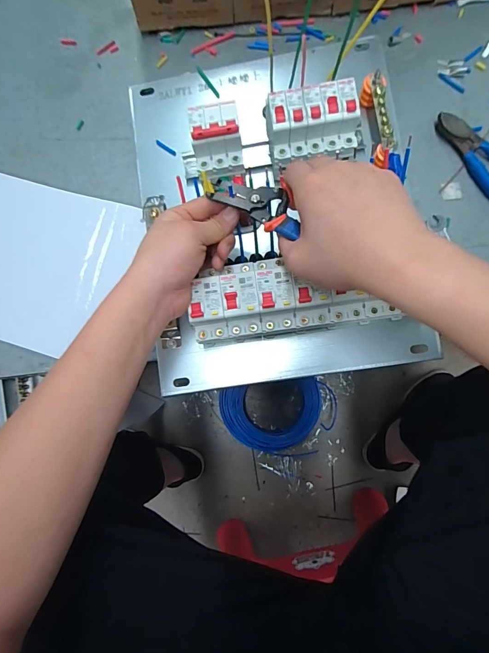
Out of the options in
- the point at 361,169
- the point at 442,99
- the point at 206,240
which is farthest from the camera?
the point at 442,99

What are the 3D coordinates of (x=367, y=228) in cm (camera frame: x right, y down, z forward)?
(9.0, -6.9, 26.2)

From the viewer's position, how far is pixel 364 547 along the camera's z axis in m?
0.440

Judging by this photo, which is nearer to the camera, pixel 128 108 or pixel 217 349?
pixel 217 349

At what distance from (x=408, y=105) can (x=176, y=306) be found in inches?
15.47

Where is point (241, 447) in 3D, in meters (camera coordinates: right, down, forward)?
(-0.006, 0.295, 0.822)

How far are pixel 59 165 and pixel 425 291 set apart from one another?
1.567 ft

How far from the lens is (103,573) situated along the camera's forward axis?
35.0cm

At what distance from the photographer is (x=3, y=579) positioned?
0.210 meters

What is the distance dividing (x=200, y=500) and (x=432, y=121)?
828 millimetres

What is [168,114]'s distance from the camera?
0.471 metres

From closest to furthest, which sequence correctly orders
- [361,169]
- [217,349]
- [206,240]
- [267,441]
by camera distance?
[361,169] < [206,240] < [217,349] < [267,441]

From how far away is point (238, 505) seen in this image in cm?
80.0

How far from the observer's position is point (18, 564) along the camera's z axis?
21.8cm

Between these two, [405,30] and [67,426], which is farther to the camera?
[405,30]

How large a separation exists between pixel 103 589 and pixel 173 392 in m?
0.217

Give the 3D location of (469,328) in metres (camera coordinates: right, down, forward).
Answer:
(0.155, 0.003, 0.244)

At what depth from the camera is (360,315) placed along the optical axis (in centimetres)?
36.4

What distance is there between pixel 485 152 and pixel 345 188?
0.294 meters

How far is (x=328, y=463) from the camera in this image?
803 millimetres

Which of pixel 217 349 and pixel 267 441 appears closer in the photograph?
pixel 217 349

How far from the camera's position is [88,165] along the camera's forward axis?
480 millimetres

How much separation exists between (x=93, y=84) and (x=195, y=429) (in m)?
0.679
